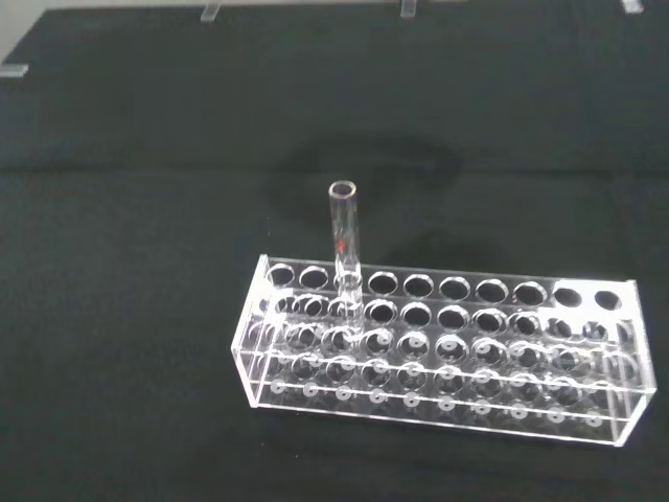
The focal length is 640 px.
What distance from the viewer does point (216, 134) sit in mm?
670

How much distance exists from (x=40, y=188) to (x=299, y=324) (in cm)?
34.8

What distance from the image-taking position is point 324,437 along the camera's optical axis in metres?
0.433

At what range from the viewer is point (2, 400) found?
0.471 metres

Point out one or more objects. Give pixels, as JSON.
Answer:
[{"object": "clear plastic rack", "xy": [439, 346]}]

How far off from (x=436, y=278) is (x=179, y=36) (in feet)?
1.809

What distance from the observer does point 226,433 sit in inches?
17.32

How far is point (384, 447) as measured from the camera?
1.395 ft

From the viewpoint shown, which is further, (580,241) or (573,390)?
(580,241)

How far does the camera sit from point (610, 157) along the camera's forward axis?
23.78 inches

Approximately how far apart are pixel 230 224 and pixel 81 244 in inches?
5.24

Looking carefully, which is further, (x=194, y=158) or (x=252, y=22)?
(x=252, y=22)

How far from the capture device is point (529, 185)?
0.585 m

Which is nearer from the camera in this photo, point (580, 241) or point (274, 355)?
point (274, 355)

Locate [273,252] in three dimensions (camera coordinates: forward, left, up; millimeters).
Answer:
(551, 55, 0)

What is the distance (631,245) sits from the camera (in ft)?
1.735

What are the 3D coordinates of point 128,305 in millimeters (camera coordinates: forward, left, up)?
(522, 170, -44)

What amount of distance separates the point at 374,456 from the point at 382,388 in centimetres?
4.4
